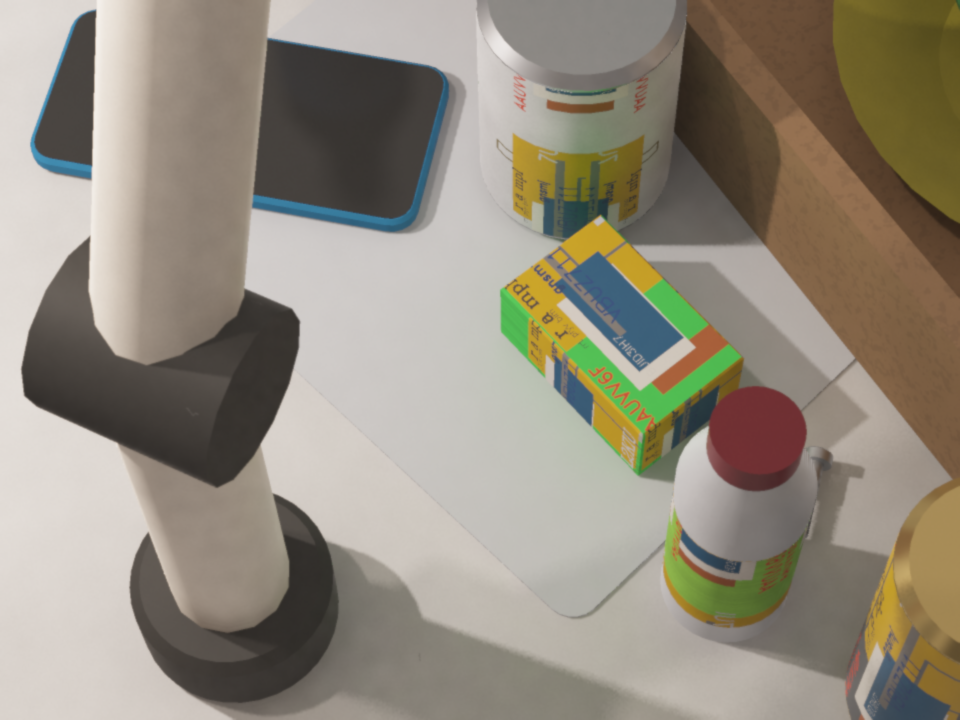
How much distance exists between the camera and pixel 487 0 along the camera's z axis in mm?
789

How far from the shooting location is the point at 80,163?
34.70 inches

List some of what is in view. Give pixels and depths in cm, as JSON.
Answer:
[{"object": "bottle", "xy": [738, 516], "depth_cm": 71.1}, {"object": "box", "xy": [619, 344], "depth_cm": 81.2}]

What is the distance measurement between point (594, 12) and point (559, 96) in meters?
0.033

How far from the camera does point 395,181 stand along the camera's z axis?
87.6cm

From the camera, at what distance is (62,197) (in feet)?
2.906

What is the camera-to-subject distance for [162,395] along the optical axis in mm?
601

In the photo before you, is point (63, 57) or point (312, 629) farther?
point (63, 57)

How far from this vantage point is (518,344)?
0.845 m

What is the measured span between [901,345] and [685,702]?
148mm

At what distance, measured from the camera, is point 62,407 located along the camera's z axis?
0.619 m

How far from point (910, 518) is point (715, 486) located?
0.061 meters

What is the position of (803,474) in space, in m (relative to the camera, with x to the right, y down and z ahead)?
(0.102, 0.036, 0.714)

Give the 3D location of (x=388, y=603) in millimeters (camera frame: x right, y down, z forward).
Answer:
(-33, 87, 807)

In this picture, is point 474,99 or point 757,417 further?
point 474,99

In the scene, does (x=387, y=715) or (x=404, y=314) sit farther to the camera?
(x=404, y=314)

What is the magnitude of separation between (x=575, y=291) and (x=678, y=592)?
118 mm

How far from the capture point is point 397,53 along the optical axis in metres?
0.913
